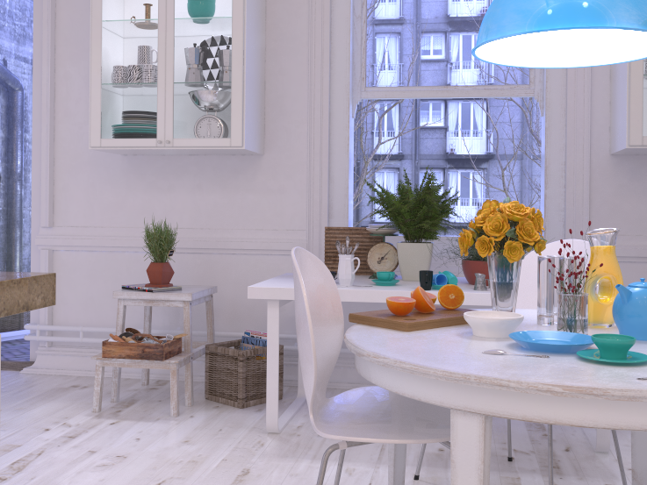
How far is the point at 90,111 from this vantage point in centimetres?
395

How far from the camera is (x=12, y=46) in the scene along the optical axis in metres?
5.30

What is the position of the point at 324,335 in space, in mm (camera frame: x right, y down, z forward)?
(3, 244, 2056)

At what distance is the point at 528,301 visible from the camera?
2.83 metres

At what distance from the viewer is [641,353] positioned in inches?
64.5

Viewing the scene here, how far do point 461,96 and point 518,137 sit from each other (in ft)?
10.7

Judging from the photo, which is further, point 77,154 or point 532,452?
point 77,154

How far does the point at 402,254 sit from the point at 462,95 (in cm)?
113

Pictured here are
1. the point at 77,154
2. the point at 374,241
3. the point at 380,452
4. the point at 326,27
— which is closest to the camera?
the point at 380,452

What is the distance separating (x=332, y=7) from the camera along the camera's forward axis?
164 inches

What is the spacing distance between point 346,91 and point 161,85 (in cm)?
98

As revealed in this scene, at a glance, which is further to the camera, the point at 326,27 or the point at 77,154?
the point at 77,154

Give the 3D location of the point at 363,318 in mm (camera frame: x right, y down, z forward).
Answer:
(106, 204, 2098)

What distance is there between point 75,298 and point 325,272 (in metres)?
2.75

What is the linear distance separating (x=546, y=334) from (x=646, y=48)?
104cm

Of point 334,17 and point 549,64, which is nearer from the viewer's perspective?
point 549,64

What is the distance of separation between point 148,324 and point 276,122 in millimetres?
1272

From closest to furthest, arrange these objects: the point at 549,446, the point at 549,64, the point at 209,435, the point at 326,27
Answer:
the point at 549,446, the point at 549,64, the point at 209,435, the point at 326,27

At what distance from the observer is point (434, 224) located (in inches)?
139

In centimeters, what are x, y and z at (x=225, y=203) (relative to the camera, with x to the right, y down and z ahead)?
(-54, -21, 426)

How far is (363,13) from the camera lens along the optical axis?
4233mm

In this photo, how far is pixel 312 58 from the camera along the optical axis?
4.14 metres

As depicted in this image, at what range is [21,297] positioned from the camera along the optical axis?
101cm
